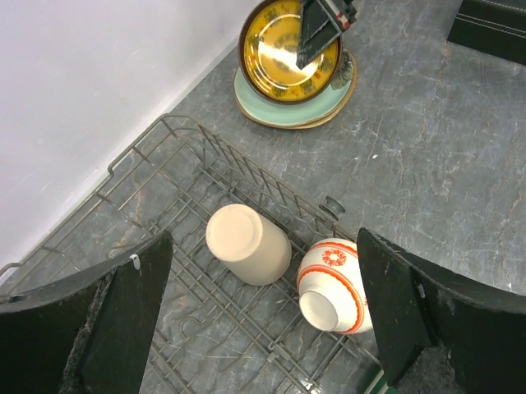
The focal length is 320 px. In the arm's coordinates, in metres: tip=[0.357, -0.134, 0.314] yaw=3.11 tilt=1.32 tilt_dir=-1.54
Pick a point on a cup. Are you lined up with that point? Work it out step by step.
Cup: at (249, 244)
Where the gripper would land, going straight down: (311, 297)
Gap right in the picture ~ -0.053 m
Gap up in the picture ~ 0.046 m
Picture right, in the arm's axes = (cos(yaw), sin(yaw)) = (cos(3.11), sin(3.11)) = (-1.000, 0.032)
Picture up, in the arm's axes = (-sin(yaw), cos(yaw)) = (-0.032, -1.000)
Move = gap right * picture right + gap up * picture up = -0.053 * (-1.000, 0.032) + 0.046 * (-0.032, -1.000) = (0.052, -0.048) m
New position = tip + move = (0.357, -0.134) + (0.052, -0.048) = (0.409, -0.182) m
Distance to move = sqrt(0.052**2 + (-0.048)**2) = 0.071 m
Lined up (within 0.02 m)? 0.071 >= 0.02, so no
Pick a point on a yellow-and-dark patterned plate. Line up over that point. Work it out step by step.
Yellow-and-dark patterned plate: at (269, 38)
Where the gripper would land, going straight down: (311, 297)
Gap right in the picture ~ -0.042 m
Gap up in the picture ~ 0.383 m
Picture right, in the arm's axes = (cos(yaw), sin(yaw)) = (cos(3.11), sin(3.11)) = (-1.000, 0.032)
Picture up, in the arm's axes = (-sin(yaw), cos(yaw)) = (-0.032, -1.000)
Move = gap right * picture right + gap up * picture up = -0.042 * (-1.000, 0.032) + 0.383 * (-0.032, -1.000) = (0.030, -0.384) m
New position = tip + move = (0.357, -0.134) + (0.030, -0.384) = (0.387, -0.518) m
Distance to move = sqrt(0.030**2 + (-0.384)**2) = 0.385 m
Lined up already (within 0.02 m)? 0.385 >= 0.02, so no
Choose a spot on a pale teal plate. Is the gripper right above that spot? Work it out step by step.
Pale teal plate: at (267, 112)
Where the gripper would land, going straight down: (311, 297)
Gap right in the picture ~ -0.059 m
Gap up in the picture ~ 0.291 m
Picture right, in the arm's axes = (cos(yaw), sin(yaw)) = (cos(3.11), sin(3.11)) = (-1.000, 0.032)
Picture up, in the arm's axes = (-sin(yaw), cos(yaw)) = (-0.032, -1.000)
Move = gap right * picture right + gap up * picture up = -0.059 * (-1.000, 0.032) + 0.291 * (-0.032, -1.000) = (0.050, -0.293) m
New position = tip + move = (0.357, -0.134) + (0.050, -0.293) = (0.407, -0.427) m
Distance to move = sqrt(0.050**2 + (-0.293)**2) = 0.297 m
Lined up (within 0.02 m)? 0.297 >= 0.02, so no
